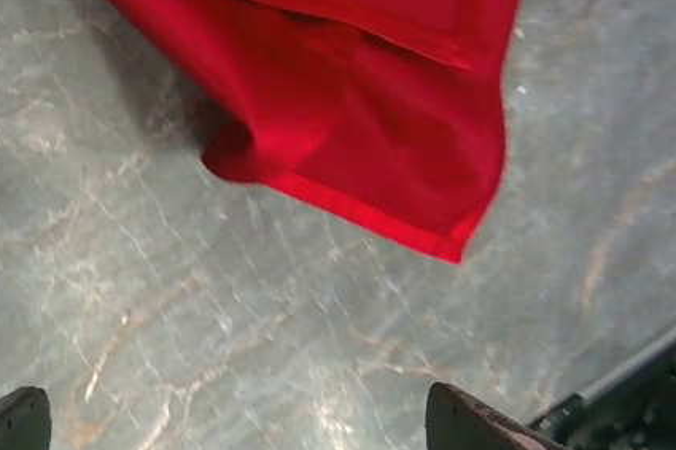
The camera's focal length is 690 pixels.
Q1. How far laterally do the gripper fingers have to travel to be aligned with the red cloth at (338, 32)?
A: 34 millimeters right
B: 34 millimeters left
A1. A

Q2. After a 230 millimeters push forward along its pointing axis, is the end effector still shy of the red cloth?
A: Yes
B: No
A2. B

